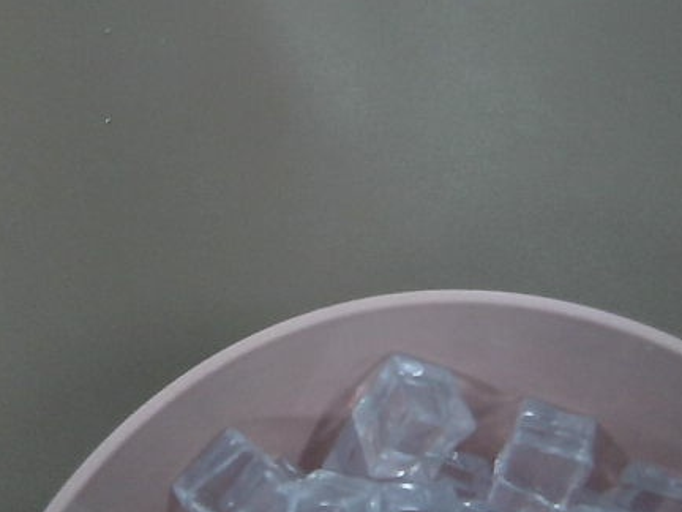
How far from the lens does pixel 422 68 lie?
0.351 meters

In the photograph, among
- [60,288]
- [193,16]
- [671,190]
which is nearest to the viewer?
[60,288]

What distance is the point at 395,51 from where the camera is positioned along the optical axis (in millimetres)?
356

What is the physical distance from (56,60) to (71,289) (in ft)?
0.422

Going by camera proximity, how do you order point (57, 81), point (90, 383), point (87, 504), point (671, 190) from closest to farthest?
point (87, 504) < point (90, 383) < point (671, 190) < point (57, 81)

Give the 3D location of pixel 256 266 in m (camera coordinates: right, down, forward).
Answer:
(-0.034, 0.004, 0.295)

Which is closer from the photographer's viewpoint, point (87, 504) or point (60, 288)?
point (87, 504)

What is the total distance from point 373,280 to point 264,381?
12.3cm

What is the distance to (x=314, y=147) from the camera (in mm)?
326

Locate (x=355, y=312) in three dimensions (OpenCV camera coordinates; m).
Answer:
(0.003, 0.013, 0.172)

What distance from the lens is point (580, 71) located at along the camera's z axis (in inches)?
13.78

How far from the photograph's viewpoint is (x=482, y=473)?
0.604ft

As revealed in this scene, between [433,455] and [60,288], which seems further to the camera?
[60,288]

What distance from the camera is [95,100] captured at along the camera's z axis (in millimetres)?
340

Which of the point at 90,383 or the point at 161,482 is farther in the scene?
the point at 90,383

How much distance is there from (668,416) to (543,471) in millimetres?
32

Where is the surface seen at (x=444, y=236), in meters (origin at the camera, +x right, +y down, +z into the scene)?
(0.042, -0.008, 0.303)

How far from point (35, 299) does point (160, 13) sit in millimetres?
165

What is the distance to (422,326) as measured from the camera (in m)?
0.178

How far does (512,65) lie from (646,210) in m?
0.094

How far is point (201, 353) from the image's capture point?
275 millimetres

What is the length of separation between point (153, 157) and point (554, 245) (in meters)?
0.175

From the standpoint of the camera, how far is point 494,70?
35.1 cm
